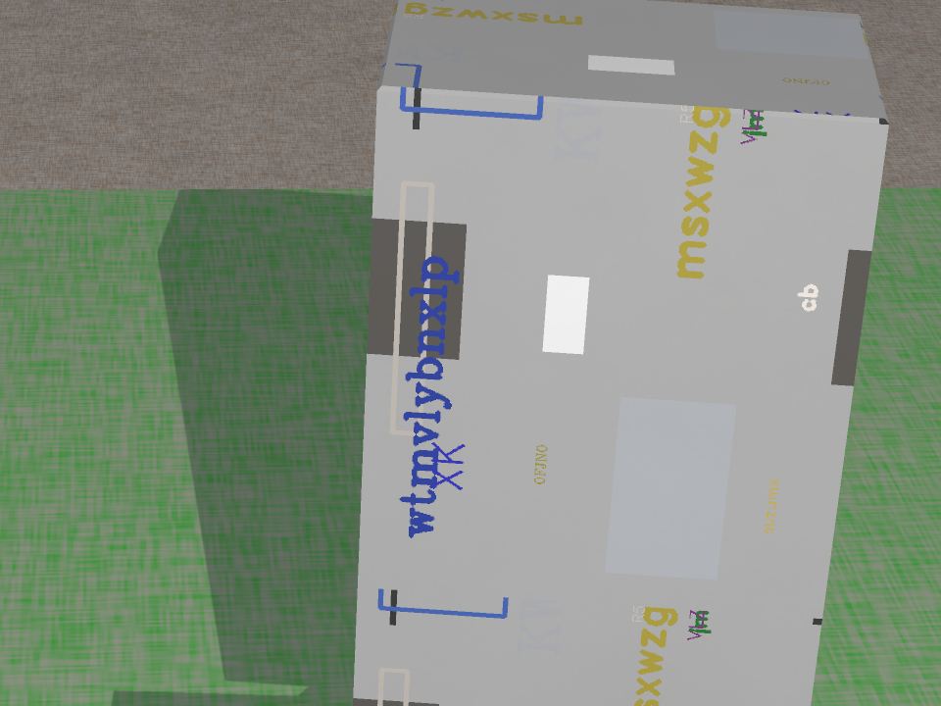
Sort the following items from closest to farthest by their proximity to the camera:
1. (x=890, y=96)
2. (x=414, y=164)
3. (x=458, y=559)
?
(x=414, y=164) < (x=458, y=559) < (x=890, y=96)

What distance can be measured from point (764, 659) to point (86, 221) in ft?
2.434

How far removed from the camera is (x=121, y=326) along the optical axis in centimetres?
115.9

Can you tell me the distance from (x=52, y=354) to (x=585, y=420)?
62.3 centimetres

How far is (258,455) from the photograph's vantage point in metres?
1.063

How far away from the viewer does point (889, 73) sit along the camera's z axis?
387.6 centimetres

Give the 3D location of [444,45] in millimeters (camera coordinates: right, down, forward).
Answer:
(-5, -62, 534)

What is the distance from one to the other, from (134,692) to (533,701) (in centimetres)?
36.2

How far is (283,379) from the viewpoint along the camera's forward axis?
1.122 m

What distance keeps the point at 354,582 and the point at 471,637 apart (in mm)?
416

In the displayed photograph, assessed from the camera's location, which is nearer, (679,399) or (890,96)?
(679,399)

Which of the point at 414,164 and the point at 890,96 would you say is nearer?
the point at 414,164

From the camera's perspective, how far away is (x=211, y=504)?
1.026m

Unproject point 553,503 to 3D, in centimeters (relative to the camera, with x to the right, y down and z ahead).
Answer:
(1.7, 3.2, 55.2)

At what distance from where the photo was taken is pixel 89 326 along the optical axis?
1.158m

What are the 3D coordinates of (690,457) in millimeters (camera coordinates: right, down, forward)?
(46, 22, 546)

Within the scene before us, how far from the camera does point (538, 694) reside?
57.4 centimetres

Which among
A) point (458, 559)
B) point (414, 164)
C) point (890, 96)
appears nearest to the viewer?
point (414, 164)

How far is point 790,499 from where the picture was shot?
21.64 inches

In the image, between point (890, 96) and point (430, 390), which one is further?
point (890, 96)

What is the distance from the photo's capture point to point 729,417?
54.1 centimetres

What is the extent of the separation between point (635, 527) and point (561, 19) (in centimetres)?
10.8

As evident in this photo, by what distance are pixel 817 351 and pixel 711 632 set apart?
0.232 feet
